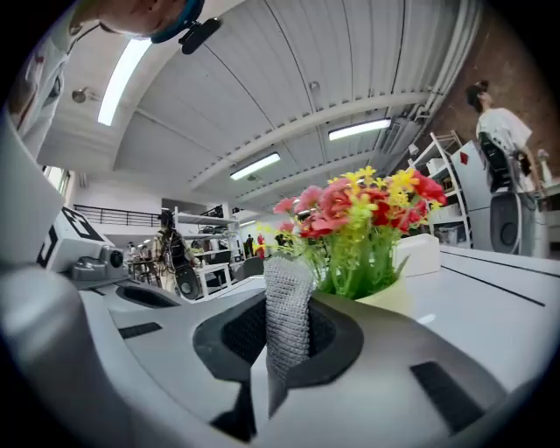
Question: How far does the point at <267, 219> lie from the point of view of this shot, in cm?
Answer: Close to 521.1 cm.

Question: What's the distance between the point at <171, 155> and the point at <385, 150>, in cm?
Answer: 522.8 cm or so.

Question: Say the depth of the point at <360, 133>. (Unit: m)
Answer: About 2.524 m from the camera.

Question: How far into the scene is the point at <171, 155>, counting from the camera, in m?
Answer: Approximately 2.023 m.

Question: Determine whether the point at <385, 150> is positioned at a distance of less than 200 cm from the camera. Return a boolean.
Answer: False

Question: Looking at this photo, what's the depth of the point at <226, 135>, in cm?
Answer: That's 205.4 cm.

